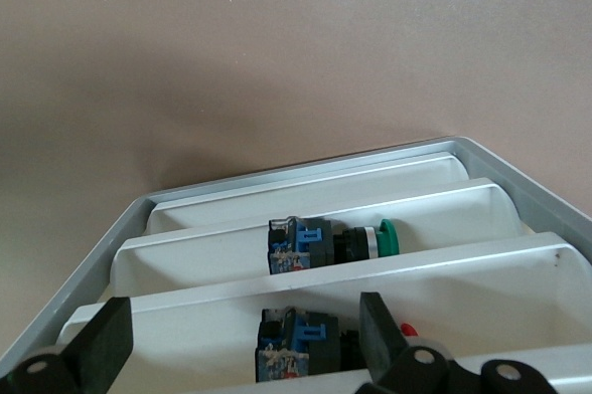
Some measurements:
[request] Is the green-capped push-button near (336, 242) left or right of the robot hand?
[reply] right
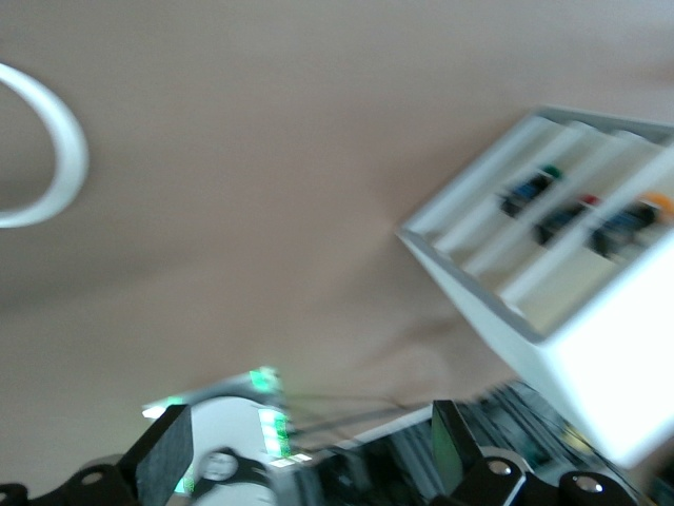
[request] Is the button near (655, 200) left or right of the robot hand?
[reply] right
